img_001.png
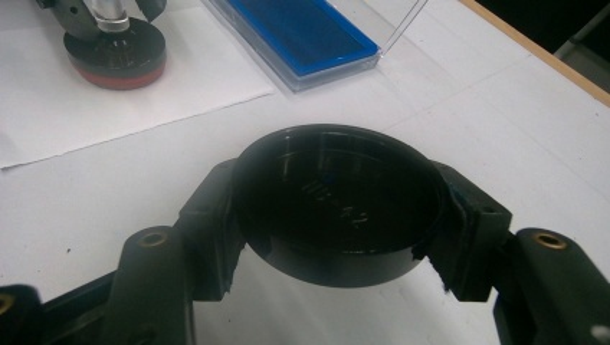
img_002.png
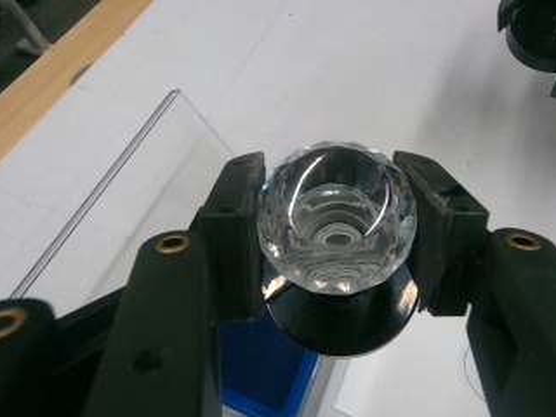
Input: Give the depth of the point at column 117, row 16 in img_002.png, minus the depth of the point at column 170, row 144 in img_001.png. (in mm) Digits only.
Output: 276
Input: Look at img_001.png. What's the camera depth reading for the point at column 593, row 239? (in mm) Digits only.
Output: 207
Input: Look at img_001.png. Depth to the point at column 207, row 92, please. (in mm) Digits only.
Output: 198
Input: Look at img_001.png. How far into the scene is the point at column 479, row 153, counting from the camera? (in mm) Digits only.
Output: 231
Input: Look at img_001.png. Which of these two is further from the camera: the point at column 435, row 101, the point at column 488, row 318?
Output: point at column 435, row 101
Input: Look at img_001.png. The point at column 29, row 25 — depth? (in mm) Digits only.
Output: 194
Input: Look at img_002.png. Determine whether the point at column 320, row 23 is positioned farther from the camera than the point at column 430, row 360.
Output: Yes.
